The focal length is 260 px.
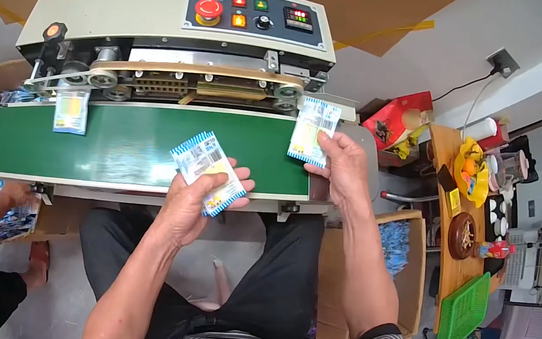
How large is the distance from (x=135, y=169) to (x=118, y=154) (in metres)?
0.039

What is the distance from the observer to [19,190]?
0.464m

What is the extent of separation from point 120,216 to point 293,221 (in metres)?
0.424

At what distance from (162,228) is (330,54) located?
0.370 m

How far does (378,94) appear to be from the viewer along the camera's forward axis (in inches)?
35.97

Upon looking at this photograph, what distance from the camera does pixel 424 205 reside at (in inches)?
53.21

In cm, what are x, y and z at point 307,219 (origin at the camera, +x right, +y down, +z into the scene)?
(9.2, 12.3, 64.6)

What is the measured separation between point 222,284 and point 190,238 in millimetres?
572

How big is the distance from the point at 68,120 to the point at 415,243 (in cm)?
94.3

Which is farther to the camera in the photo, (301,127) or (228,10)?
(301,127)

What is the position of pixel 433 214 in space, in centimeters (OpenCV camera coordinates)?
(101.5, 26.5, 138.1)

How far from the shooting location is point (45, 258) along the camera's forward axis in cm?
75.6

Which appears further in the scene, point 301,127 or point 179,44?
point 301,127

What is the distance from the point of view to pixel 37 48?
285 millimetres

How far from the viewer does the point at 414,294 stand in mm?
692

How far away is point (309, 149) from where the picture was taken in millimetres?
432

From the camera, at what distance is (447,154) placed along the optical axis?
0.839 m

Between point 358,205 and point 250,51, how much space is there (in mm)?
278

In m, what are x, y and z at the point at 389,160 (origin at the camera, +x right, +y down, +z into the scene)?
(0.571, -0.041, 1.168)

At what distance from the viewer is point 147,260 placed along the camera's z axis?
0.303 metres
